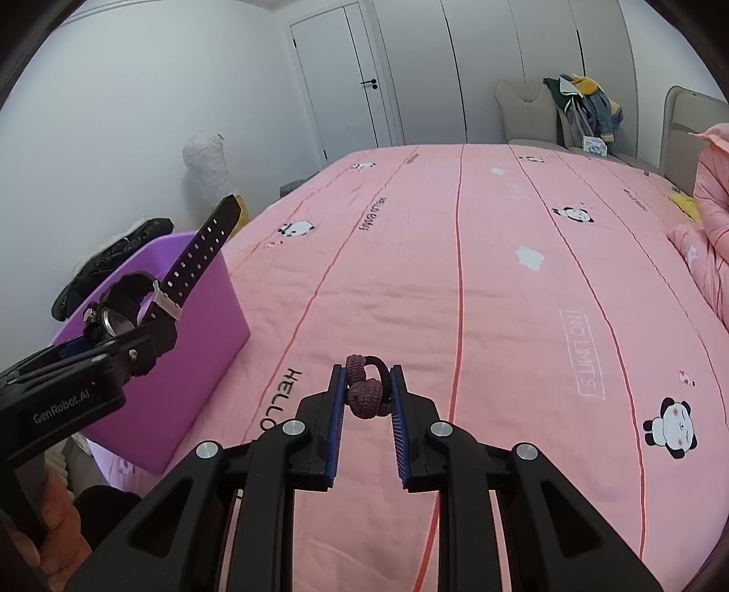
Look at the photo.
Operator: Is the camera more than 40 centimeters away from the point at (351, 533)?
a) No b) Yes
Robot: a
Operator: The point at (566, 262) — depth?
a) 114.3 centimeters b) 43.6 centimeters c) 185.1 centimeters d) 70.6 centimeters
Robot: b
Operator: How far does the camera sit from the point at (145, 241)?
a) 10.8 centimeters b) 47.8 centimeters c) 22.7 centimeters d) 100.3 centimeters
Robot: d
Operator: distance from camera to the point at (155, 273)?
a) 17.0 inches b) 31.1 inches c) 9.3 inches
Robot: a
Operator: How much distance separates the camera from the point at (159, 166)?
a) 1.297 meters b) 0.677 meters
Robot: a
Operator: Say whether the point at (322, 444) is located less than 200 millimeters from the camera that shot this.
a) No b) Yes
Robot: b
